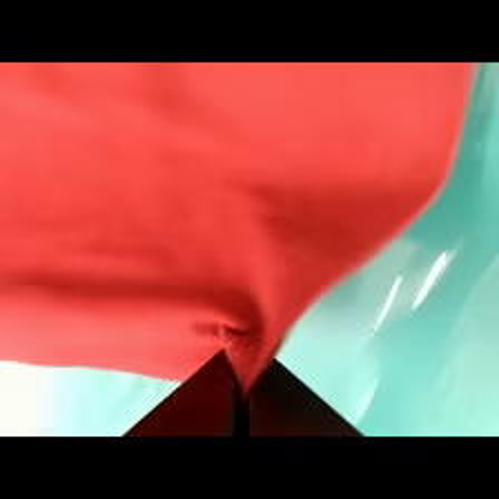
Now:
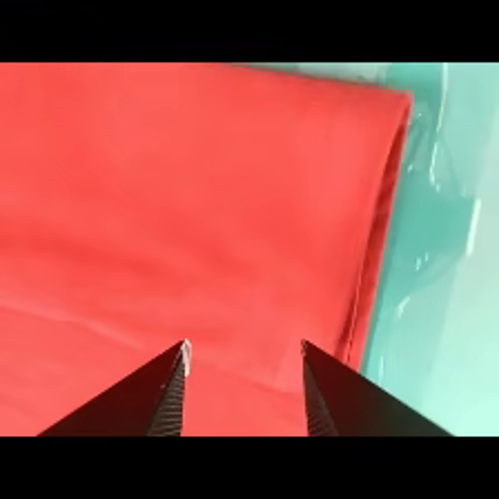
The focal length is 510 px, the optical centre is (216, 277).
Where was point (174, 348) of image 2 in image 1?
on the gripper
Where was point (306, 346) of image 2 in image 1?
on the gripper
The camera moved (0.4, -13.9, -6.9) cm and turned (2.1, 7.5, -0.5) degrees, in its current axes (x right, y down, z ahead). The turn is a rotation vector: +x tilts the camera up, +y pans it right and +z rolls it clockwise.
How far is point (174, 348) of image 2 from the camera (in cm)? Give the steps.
Same point in image 1: it moves with the camera, so can't triangulate
Estimated depth ~ 16.0 cm
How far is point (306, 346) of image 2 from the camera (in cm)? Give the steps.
Same point in image 1: it moves with the camera, so can't triangulate
Estimated depth ~ 16.1 cm
